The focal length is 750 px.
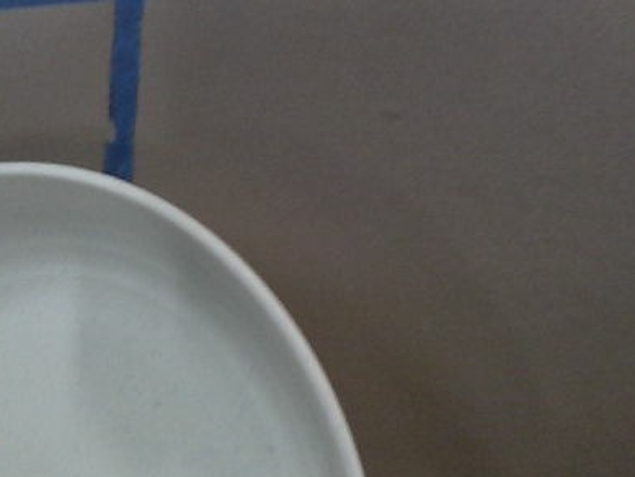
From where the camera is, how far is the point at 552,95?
0.177 metres

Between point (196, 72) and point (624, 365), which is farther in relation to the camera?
point (196, 72)

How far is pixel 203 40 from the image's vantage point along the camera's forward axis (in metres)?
0.209

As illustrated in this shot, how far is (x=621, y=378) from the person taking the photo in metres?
0.170

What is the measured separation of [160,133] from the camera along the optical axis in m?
0.211

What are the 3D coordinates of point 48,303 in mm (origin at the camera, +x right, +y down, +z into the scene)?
(-77, 18, 217)

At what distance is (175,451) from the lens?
7.91 inches

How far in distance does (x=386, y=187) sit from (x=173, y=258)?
5.8 cm

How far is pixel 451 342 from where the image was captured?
0.182 meters

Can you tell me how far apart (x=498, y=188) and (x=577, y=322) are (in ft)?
0.117

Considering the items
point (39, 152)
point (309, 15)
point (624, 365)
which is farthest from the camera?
point (39, 152)

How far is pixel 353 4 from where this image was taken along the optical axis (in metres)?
0.195

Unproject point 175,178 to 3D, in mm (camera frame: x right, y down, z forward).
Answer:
(-39, -17, 209)

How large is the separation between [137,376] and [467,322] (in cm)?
9.0

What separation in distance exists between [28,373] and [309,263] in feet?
0.294

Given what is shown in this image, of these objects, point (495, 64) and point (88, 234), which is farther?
point (88, 234)

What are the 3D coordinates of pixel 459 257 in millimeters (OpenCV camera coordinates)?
(34, 5, 183)

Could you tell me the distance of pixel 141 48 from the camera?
215mm

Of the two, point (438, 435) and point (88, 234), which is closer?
point (438, 435)

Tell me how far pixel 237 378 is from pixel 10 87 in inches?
4.50

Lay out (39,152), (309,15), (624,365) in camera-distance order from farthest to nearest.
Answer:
(39,152) → (309,15) → (624,365)

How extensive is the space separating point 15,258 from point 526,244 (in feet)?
0.463

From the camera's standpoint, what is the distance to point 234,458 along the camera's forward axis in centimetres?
19.5
